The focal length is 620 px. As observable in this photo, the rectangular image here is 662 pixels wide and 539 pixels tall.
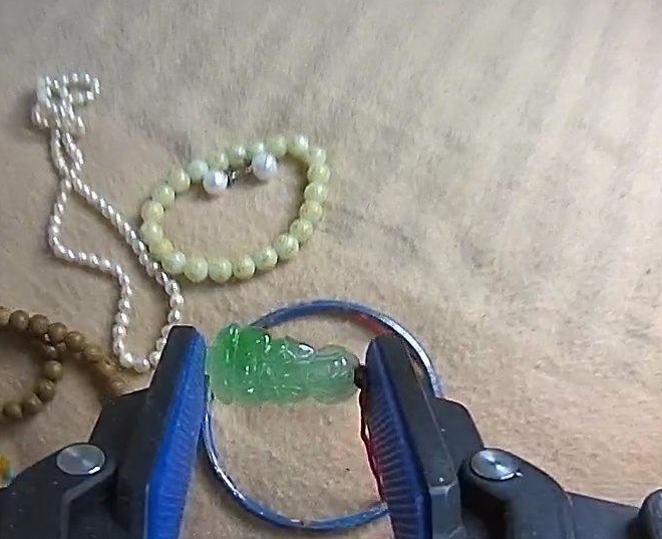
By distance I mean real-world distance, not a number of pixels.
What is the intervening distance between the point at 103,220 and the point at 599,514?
17.8 cm

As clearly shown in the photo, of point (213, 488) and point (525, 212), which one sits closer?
point (213, 488)

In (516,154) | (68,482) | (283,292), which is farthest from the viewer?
(516,154)

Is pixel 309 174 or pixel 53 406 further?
pixel 309 174

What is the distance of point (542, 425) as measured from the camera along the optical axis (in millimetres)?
181

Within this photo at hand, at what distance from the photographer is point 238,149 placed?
0.214 meters

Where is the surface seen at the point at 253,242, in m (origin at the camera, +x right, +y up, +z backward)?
(-0.025, 0.009, -0.202)

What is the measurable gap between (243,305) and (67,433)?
6.9cm

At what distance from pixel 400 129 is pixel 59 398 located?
150 millimetres

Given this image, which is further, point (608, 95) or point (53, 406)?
point (608, 95)

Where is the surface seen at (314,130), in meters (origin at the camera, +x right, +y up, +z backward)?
(-0.006, 0.050, -0.221)

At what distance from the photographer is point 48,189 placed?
8.13 inches

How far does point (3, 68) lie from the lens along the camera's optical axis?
0.228 metres

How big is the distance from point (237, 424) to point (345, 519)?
0.043 meters

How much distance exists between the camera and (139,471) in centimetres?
8.0

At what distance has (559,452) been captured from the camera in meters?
0.177

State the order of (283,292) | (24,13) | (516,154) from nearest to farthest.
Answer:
(283,292), (516,154), (24,13)

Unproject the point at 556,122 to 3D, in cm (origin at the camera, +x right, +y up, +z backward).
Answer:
(8.9, 5.5, -22.7)

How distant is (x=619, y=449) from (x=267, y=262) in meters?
0.129

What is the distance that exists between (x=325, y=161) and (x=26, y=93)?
0.417ft

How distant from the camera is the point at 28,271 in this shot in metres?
0.194

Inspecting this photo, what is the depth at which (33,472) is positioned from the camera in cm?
7.5

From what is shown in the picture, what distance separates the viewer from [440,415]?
9.9 cm
